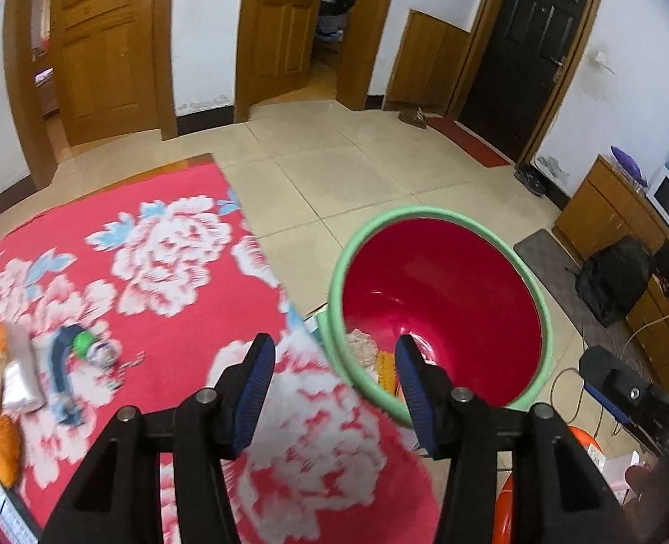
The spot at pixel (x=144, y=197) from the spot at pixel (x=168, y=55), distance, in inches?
Somewhere around 54.4 inches.
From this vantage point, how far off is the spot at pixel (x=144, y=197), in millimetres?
252 millimetres or so.
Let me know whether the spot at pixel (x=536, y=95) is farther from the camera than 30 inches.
Yep.
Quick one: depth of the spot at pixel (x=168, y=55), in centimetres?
Looks like 95.3 centimetres.
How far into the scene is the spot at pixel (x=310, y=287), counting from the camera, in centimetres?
That's 89.1 centimetres.
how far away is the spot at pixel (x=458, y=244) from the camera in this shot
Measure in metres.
Depth: 0.340 metres.
